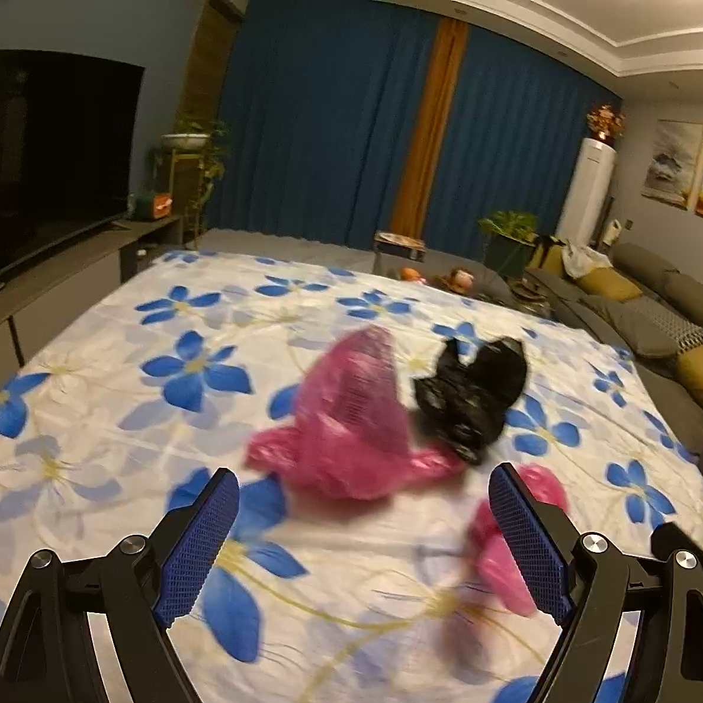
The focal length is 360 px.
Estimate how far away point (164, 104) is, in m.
1.510
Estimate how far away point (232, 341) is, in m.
0.330
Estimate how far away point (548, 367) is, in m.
0.431
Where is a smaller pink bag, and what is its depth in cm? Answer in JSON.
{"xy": [495, 562], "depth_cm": 13.9}
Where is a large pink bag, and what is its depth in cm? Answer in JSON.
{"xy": [344, 445], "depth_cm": 18.3}
